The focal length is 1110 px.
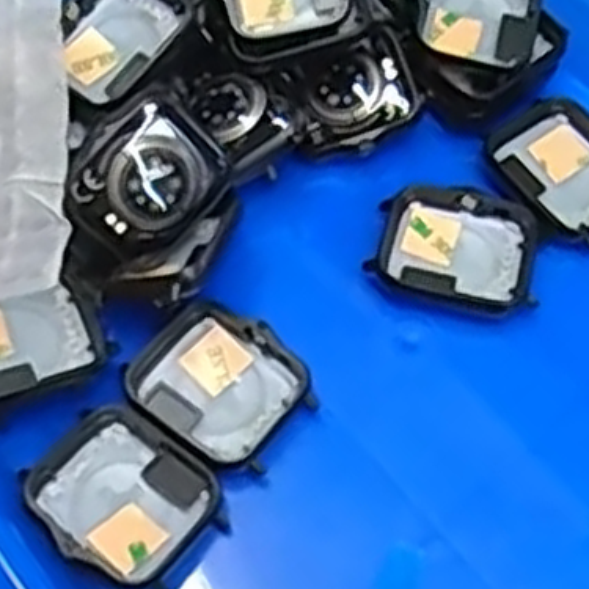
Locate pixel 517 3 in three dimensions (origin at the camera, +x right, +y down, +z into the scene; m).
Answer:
(0.071, -0.093, 0.349)

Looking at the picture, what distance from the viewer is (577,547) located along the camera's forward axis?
0.285 m

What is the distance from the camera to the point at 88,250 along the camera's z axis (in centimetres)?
30.6

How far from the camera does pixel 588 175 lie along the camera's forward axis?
339mm

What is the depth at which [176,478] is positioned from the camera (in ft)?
0.975

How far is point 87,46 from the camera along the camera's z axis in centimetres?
32.4

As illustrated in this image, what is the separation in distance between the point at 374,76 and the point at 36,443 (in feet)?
0.489

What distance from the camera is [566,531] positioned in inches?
11.27

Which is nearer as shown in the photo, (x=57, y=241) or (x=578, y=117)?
(x=57, y=241)

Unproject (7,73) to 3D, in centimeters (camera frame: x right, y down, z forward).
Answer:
(-7.6, -5.8, 29.1)

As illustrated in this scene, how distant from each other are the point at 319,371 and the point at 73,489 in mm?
72

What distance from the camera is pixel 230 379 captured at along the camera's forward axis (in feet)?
1.020

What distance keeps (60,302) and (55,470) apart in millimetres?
46

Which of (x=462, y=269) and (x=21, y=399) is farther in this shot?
(x=462, y=269)

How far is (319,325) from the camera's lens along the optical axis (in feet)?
1.032

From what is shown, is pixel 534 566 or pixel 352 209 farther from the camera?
pixel 352 209

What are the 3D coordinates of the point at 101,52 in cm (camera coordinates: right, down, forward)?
(-5.7, -7.1, 32.4)

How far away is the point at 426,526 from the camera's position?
0.290 metres

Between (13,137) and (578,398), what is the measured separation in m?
0.165

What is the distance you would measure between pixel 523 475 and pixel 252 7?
156 millimetres

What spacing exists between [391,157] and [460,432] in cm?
9.0
